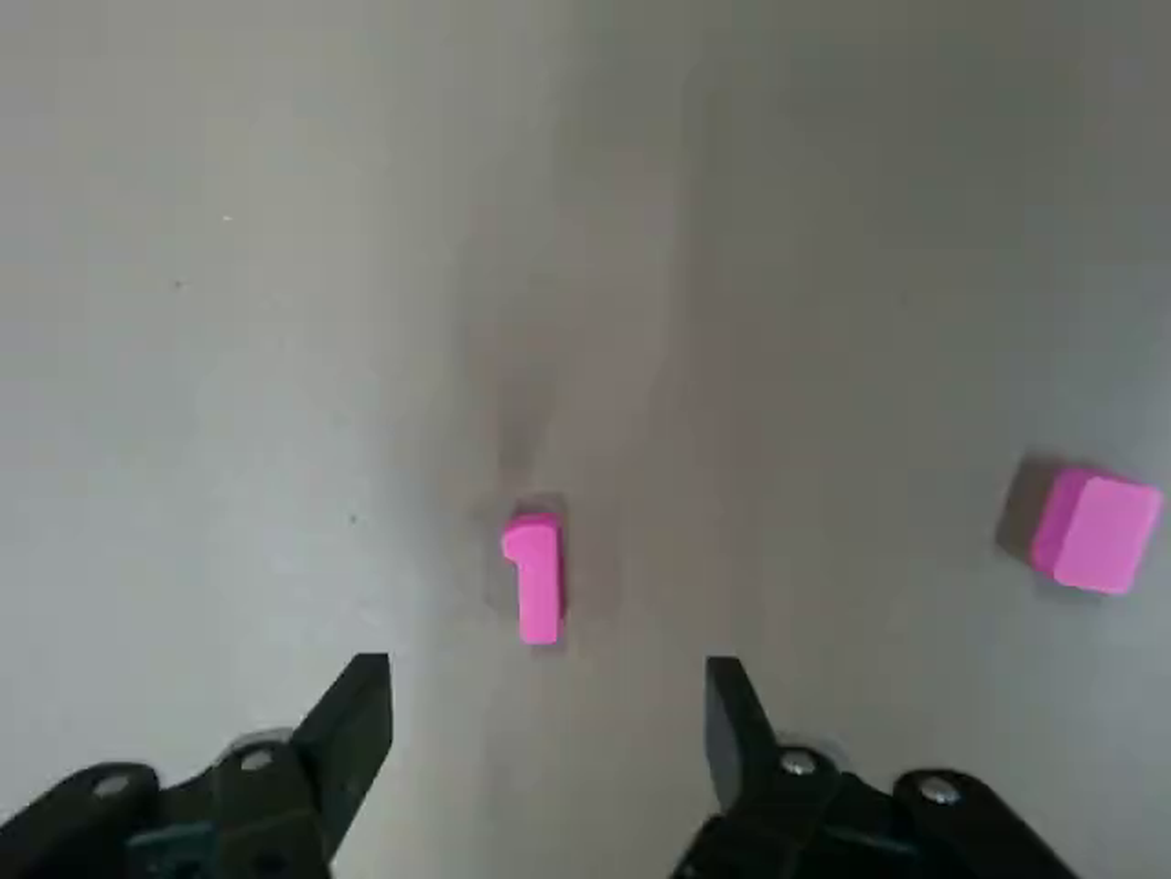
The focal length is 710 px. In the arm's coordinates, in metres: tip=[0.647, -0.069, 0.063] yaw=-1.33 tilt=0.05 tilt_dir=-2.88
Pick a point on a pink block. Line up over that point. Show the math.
Pink block: pixel (1091, 533)
Where the gripper would land: (563, 586)
Gap right in the image ≈ 0.150 m
Gap up in the image ≈ 0.017 m
Image right, in the arm's axes = (cos(yaw), sin(yaw)) = (cos(-1.33), sin(-1.33)) = (0.238, -0.971)
Image up, in the arm's axes = (-sin(yaw), cos(yaw)) = (0.971, 0.238)
Move = gap right × image right + gap up × image up = 0.150 × (0.238, -0.971) + 0.017 × (0.971, 0.238) = (0.052, -0.142) m
New position = tip + move = (0.647, -0.069) + (0.052, -0.142) = (0.699, -0.211) m
Length of the move = √(0.052² + (-0.142)²) = 0.151 m
Lined up already (within 0.02 m)? 0.151 ≥ 0.02, so no
